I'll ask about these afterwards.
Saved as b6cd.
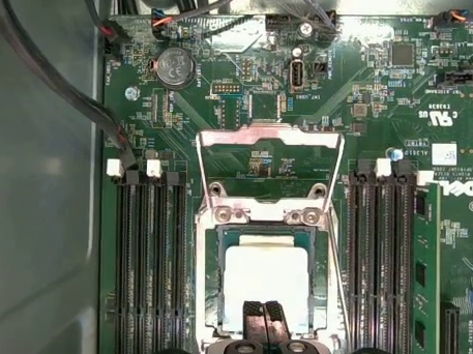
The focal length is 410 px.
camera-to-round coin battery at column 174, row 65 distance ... 8.6 in
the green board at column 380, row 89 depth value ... 8.7 in
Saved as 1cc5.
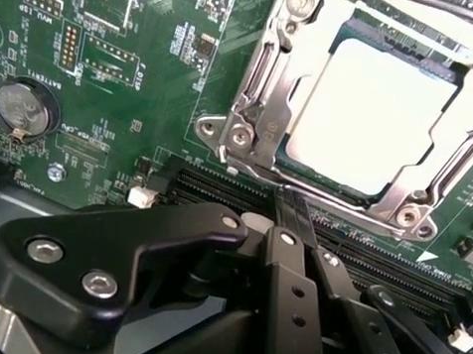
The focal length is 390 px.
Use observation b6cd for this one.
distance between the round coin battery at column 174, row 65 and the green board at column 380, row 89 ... 4.4 in
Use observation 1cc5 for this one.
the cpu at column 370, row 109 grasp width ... 1.7 in
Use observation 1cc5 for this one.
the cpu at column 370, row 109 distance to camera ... 5.0 in
